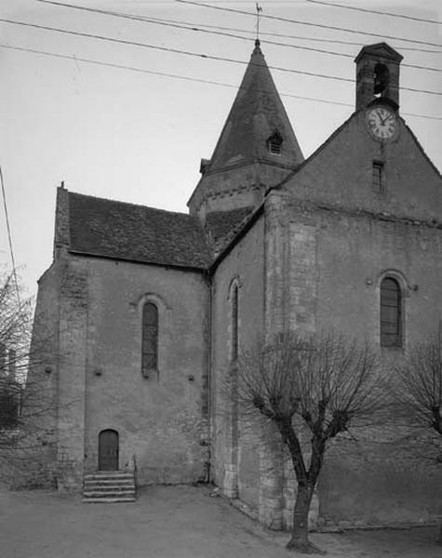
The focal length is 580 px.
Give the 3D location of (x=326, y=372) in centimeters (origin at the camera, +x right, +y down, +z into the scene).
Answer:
(256, 228, 1423)

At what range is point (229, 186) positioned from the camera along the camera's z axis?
27.8m

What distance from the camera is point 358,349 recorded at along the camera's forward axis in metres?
16.7

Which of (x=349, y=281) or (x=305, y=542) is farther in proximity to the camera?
(x=349, y=281)

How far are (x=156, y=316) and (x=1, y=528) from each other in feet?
32.6

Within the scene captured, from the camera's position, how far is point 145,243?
941 inches

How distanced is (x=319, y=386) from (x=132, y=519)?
6664mm

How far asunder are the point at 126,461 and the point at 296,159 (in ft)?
53.4

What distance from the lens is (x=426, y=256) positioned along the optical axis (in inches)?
716

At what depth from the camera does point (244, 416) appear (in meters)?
16.9

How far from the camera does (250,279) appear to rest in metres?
18.8

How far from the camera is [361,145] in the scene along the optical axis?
59.4 feet

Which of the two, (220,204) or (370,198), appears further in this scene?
(220,204)

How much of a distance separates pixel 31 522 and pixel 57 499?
312 cm

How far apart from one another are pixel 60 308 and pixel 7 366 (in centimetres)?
854

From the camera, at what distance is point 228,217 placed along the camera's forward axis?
2720 cm

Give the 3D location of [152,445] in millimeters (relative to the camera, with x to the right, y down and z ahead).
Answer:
(-2576, 6249, 21828)

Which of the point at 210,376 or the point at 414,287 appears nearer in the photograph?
the point at 414,287

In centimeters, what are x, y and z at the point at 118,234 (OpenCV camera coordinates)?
(-418, -181, 2384)

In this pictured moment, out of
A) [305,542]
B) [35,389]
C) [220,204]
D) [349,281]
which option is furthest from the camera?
[220,204]

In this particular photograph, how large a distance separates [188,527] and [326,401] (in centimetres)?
523

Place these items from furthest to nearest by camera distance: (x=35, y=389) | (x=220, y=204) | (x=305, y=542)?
(x=220, y=204)
(x=35, y=389)
(x=305, y=542)

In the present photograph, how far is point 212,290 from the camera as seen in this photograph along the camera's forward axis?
23.6 m
